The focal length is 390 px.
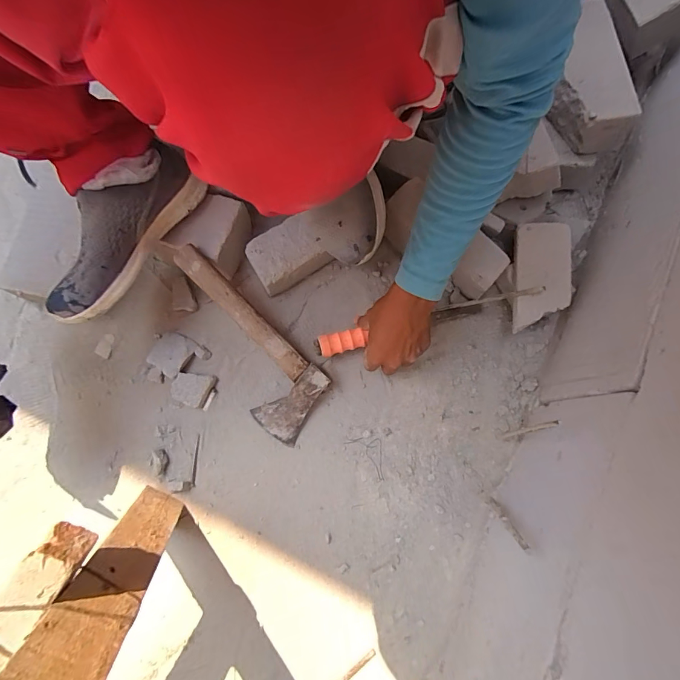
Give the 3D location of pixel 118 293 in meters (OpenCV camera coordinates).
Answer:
(-0.288, -0.061, 0.519)

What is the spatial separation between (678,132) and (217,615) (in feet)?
2.888

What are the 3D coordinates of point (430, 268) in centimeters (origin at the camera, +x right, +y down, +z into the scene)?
(10.3, -8.1, 43.2)

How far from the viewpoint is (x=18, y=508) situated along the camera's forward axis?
0.588 m

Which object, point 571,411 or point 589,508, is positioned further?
point 571,411

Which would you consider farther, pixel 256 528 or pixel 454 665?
pixel 256 528

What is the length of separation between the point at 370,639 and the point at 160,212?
2.118ft

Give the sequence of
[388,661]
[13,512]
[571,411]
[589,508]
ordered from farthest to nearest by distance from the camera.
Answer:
[13,512], [388,661], [571,411], [589,508]

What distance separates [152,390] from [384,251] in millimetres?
425

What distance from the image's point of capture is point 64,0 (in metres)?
0.199

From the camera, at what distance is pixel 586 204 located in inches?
24.50

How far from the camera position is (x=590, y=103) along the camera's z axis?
0.495 m

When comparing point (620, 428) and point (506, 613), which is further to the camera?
point (506, 613)

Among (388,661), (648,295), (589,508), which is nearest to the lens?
(589,508)

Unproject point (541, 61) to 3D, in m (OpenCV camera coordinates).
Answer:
(0.145, -0.200, 0.270)

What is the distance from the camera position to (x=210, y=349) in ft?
2.040

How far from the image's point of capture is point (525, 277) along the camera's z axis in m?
0.534

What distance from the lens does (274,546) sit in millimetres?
560

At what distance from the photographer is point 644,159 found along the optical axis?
527mm

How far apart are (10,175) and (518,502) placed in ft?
3.075

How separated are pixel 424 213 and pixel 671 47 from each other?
606 millimetres

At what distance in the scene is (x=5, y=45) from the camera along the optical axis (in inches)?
9.28

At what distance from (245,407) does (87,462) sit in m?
0.248
